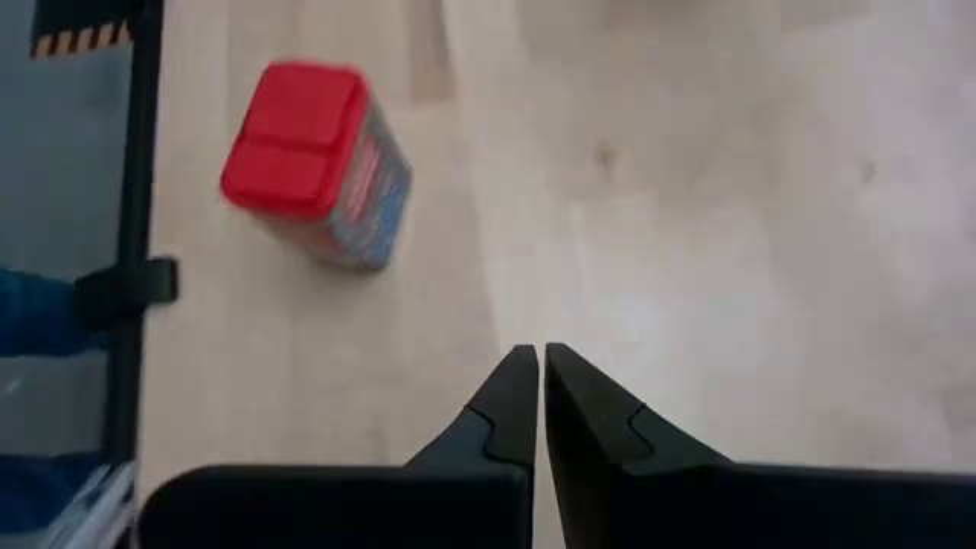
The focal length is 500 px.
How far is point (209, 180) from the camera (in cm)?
28.5
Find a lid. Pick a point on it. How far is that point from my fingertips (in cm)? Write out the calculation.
Where the fingertips would meet: pixel (538, 360), depth: about 10.9 cm
Lid: pixel (290, 159), depth: about 18.7 cm
Forward = object depth - fingertip depth = 18.7 - 10.9 = 7.8 cm
Right of the fingertips: about -8.7 cm
Down from the fingertips: about -6.3 cm
Straight-line distance = sqrt(forward^2 + right^2 + down^2) = sqrt(7.8^2 + (-8.7)^2 + (-6.3)^2) = 13.3 cm
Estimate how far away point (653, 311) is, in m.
0.239
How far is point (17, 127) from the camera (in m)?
1.177
